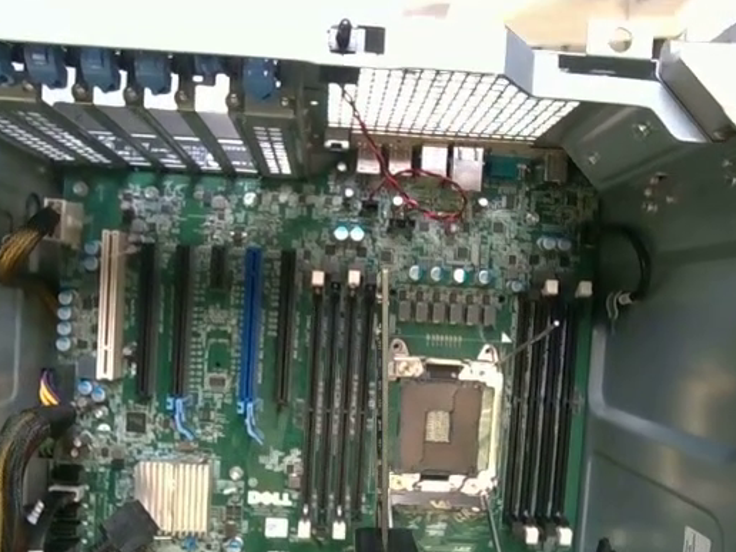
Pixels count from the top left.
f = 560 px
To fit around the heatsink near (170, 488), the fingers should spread 43 mm.
